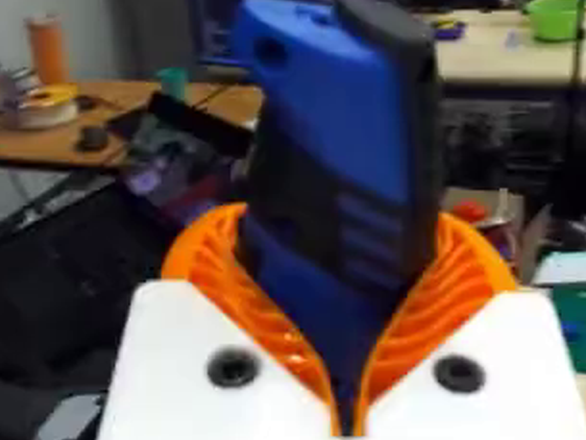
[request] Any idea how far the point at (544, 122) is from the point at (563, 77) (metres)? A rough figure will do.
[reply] around 1.0 m
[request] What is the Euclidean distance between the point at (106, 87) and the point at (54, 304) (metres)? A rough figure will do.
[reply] around 1.4 m
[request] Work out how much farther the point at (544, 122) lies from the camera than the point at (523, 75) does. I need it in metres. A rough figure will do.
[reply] around 0.9 m
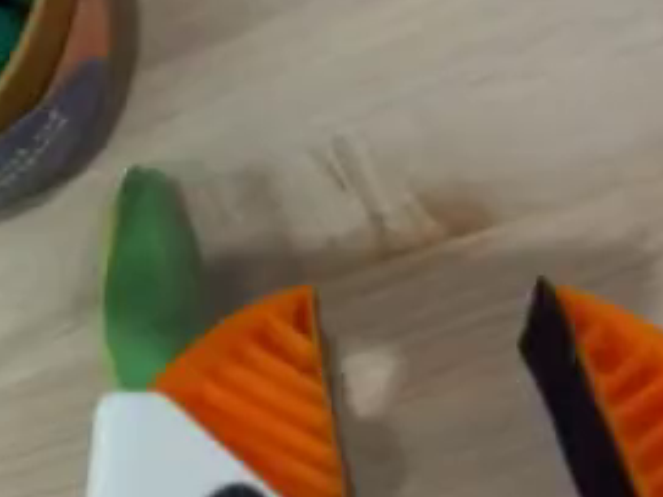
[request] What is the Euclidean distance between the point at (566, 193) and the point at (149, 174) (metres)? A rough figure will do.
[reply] around 0.1 m
